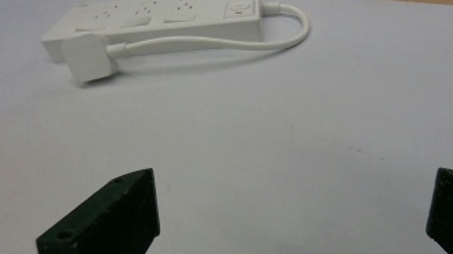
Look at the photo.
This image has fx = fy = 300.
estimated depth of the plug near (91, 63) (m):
0.253
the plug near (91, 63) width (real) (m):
0.037
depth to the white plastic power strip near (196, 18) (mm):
279
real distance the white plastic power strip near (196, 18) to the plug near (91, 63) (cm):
10.2
